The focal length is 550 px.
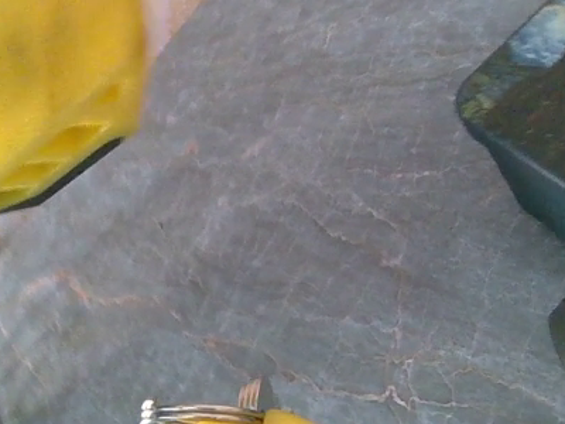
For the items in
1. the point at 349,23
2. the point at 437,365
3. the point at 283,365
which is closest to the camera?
the point at 437,365

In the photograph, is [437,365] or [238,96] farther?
[238,96]

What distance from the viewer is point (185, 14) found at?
66.0cm

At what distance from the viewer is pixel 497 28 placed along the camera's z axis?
323 millimetres

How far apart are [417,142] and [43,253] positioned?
1.227 feet

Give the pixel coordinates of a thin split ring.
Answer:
[185, 414]

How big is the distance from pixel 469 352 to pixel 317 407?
7.9 cm

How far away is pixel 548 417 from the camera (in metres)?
0.210

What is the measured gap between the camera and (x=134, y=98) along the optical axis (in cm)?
8.6

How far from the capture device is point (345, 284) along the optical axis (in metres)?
0.296

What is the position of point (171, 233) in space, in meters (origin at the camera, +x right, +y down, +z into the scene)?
(-0.083, 0.017, 0.411)

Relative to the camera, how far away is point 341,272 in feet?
0.991

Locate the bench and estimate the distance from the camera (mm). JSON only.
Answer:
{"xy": [370, 183], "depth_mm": 321}

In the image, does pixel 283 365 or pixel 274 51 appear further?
pixel 274 51

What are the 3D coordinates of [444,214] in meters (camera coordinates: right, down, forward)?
(0.081, 0.001, 0.282)

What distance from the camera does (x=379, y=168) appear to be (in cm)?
32.3

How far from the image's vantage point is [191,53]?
1.749 ft

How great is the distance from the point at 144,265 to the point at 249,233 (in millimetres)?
100
